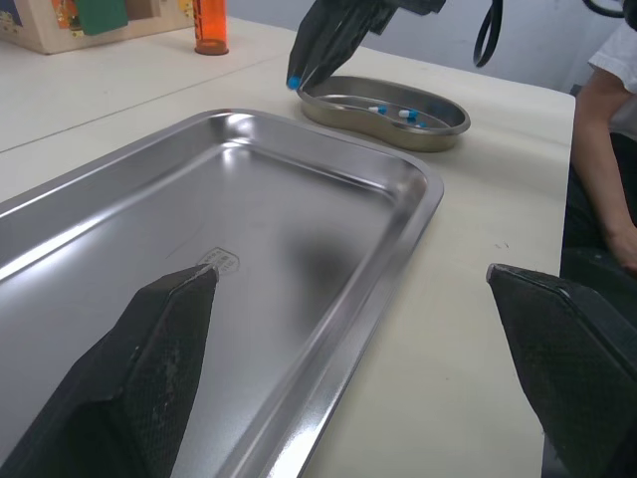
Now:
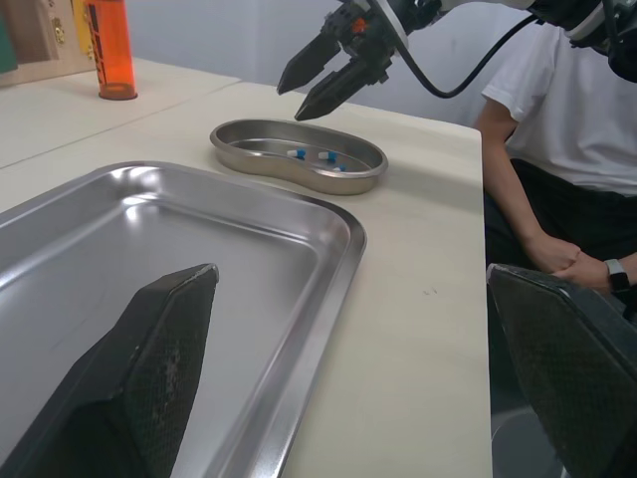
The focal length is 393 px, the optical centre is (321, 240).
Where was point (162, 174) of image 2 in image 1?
[255, 122]
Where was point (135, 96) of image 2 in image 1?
[227, 51]
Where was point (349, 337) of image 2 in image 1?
[419, 277]
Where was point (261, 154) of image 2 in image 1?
[344, 108]
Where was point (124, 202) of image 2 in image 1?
[220, 145]
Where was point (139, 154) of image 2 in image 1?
[231, 105]
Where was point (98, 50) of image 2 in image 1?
[197, 7]
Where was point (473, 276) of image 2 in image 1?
[549, 237]
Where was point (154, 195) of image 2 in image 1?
[247, 140]
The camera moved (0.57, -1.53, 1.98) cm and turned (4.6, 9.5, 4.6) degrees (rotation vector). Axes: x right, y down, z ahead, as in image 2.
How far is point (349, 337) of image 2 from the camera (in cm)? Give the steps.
In image 1: (419, 277)
Lens distortion: small
Corrected for the turn = (419, 277) rotated by (-4.6, -9.5, -4.6) degrees = (356, 302)
Shift in y = 302 - 337 = -35 px
Pixels from centre = 302 - 240 = 62 px
Depth = (focal length * move down - pixels from centre * move ahead) / shift = (393 * (-1.53) - 62 * 1.98) / (-35) = (-601.29 - 122.76) / (-35) = -724.05 / (-35) = 20.7 cm
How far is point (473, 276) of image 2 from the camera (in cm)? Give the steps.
In image 1: (549, 237)
Lens distortion: small
Corrected for the turn = (549, 237) rotated by (-4.6, -9.5, -4.6) degrees = (469, 253)
Shift in y = 253 - 276 = -23 px
Pixels from centre = 253 - 240 = 13 px
Depth = (focal length * move down - pixels from centre * move ahead) / shift = (393 * (-1.53) - 13 * 1.98) / (-23) = (-601.29 - 25.74) / (-23) = -627.03 / (-23) = 27.3 cm
